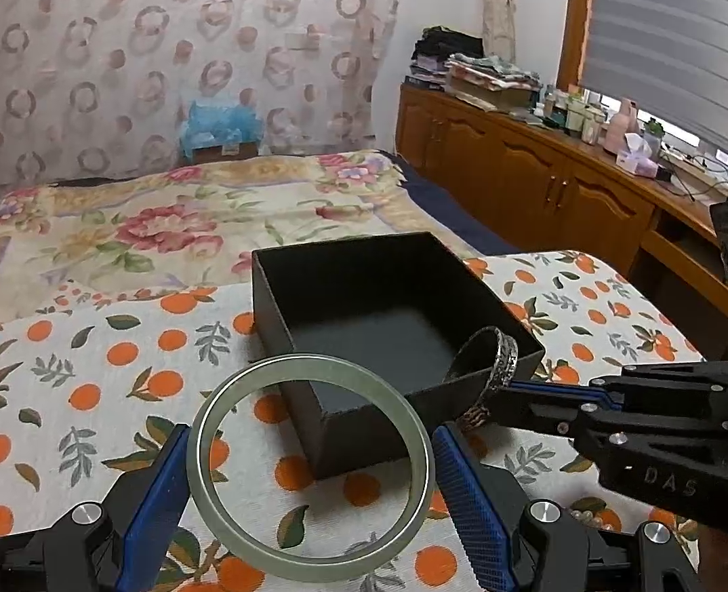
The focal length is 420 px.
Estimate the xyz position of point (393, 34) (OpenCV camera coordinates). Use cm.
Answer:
(19.4, -139.7, 191.3)

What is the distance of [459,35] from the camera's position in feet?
6.016

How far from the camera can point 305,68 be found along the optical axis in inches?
71.97

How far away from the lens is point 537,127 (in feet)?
4.924

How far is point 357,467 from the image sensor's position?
0.196 meters

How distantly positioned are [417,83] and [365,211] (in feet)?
4.412

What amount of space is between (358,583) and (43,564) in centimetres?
13.9

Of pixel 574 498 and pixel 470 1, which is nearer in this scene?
pixel 574 498

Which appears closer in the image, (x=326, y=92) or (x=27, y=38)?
(x=27, y=38)

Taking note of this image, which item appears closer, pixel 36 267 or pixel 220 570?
pixel 220 570

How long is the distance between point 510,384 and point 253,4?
2035mm

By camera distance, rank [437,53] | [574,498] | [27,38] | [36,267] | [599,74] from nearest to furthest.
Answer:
[574,498] < [36,267] < [27,38] < [599,74] < [437,53]

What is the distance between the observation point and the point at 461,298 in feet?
0.877

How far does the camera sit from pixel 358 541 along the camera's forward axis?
16.7cm

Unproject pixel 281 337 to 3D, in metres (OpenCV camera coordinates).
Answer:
(-0.039, 0.020, 0.196)

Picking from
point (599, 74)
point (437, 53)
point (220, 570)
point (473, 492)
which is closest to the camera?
point (473, 492)

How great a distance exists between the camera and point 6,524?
0.125 metres

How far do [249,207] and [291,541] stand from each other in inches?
40.20

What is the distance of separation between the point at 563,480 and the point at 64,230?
1174 mm

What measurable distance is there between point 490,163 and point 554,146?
354mm

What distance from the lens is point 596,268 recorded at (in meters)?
0.430

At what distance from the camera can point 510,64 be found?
167.3 centimetres

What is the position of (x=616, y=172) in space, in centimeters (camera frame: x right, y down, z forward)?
(84.4, -41.5, 115.8)
